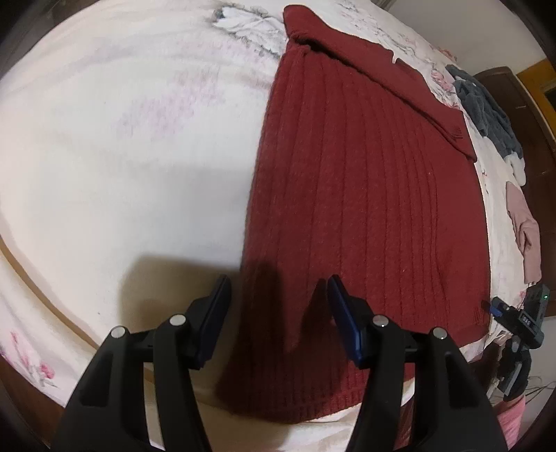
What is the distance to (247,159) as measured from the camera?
0.453 feet

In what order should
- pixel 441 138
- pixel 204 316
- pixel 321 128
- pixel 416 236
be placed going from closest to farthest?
pixel 204 316 < pixel 321 128 < pixel 416 236 < pixel 441 138

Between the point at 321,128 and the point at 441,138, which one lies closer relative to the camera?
the point at 321,128

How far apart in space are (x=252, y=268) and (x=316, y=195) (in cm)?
6.7

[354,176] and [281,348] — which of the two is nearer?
[281,348]

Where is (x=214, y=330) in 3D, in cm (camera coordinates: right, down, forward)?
(-2.7, 4.3, 8.1)

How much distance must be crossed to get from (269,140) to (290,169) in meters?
0.026

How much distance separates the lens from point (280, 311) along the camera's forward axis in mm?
118

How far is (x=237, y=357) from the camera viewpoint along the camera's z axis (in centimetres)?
10.6

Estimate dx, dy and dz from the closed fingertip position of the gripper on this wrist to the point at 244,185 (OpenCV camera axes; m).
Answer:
(-0.021, -0.062, 0.003)

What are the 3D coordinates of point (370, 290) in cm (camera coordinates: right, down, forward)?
(6.9, 4.6, 14.6)

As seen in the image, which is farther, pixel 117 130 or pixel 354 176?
pixel 354 176

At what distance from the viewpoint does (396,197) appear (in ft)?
0.596

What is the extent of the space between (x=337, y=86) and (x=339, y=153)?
0.312 feet

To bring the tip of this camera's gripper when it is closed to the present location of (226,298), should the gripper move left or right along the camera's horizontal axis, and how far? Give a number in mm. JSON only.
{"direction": "left", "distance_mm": 26}

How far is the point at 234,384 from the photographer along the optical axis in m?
0.099

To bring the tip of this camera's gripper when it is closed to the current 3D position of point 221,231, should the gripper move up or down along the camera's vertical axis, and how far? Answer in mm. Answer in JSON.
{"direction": "up", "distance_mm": 33}

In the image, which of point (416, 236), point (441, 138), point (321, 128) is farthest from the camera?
point (441, 138)

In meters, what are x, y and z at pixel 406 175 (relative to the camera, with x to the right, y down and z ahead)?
(0.140, -0.058, 0.199)

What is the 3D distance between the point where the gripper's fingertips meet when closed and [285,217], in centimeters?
4.2

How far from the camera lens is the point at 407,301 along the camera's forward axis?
0.527 ft

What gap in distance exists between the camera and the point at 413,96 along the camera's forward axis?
11.56 inches

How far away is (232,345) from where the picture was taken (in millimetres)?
108

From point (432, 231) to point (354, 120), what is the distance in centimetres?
15.3

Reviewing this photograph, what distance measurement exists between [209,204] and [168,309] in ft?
0.217

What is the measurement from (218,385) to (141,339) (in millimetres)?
63

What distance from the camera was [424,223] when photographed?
19.6cm
